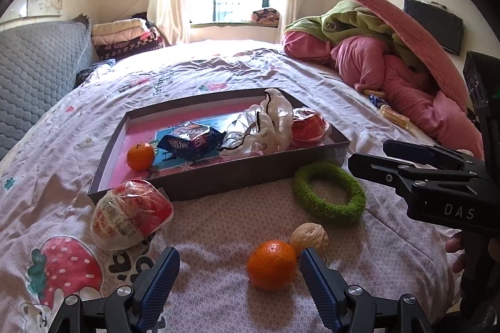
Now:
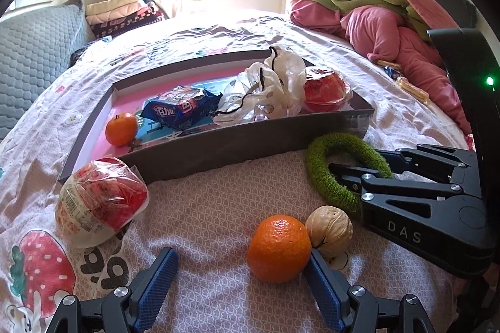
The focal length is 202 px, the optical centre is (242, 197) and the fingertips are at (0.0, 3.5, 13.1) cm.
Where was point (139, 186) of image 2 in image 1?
[166, 203]
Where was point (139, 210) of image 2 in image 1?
[165, 221]
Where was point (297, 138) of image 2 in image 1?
[285, 168]
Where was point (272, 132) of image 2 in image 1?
[266, 165]
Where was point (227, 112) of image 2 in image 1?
[231, 148]
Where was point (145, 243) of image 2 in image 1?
[168, 246]
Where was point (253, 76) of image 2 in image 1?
[250, 117]
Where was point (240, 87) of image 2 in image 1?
[240, 126]
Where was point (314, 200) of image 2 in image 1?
[299, 215]
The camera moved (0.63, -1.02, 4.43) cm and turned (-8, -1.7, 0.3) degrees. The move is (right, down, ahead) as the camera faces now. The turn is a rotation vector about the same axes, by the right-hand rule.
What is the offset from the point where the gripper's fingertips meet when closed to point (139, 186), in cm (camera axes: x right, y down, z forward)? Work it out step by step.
In image 1: (166, 203)
Lens distortion: too large to triangulate
Depth by eye ≈ 11.3 cm
Right of the camera ≈ -6.3 cm
Down from the camera ≈ -0.7 cm
From the fingertips = (right, down, depth) − fingertips = (-6.3, -0.7, 11.3) − (0.0, 3.5, 13.1) = (-6.3, -4.2, -1.8) cm
Between the fingers? no
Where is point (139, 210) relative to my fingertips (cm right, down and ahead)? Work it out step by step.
In image 1: (165, 221)
Lens distortion: too large to triangulate
Depth by eye ≈ 11.5 cm
Right of the camera ≈ -6.5 cm
Down from the camera ≈ 0.8 cm
From the fingertips = (right, down, depth) − fingertips = (-6.5, 0.8, 11.5) − (0.0, 3.5, 13.1) = (-6.5, -2.7, -1.6) cm
Between the fingers? no
